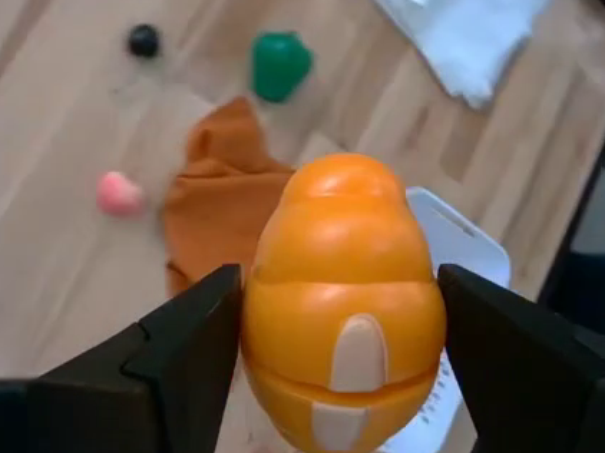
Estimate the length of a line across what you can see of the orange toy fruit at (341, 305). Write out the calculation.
Actual span ~ 4.1 cm
Edge pixels: (242, 333), (434, 281)
Apparent span = sqrt((434 - 242)**2 + (333 - 281)**2) = 199 px
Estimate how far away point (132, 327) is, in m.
0.073
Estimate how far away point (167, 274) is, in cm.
37.1
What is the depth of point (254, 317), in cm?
9.2
